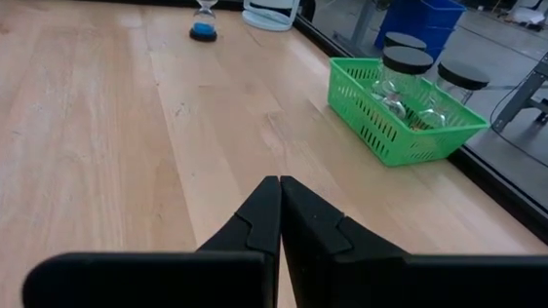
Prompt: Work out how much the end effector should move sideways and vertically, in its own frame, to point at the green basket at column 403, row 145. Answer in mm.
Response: 139 mm to the right, then 62 mm down

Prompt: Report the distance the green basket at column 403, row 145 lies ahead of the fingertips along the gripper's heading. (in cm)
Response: about 18.7 cm

